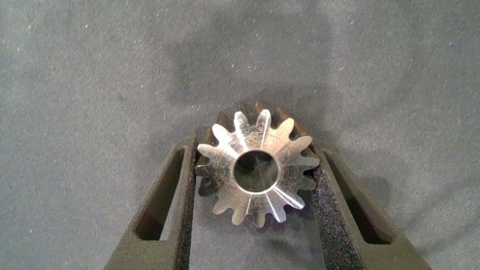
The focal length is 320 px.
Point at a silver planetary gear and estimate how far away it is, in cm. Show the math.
Pixel: (254, 170)
Edge pixels: (243, 113), (276, 220)
Span in the image = sqrt((276 - 243)**2 + (220 - 113)**2) = 112 px
Physical span ~ 4.1 cm
Depth = focal length * physical span / span in the image = 320 * 4.1 / 112 = 11.7 cm
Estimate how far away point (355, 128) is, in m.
0.125
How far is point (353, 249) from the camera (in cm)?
7.7
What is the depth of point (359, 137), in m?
0.126
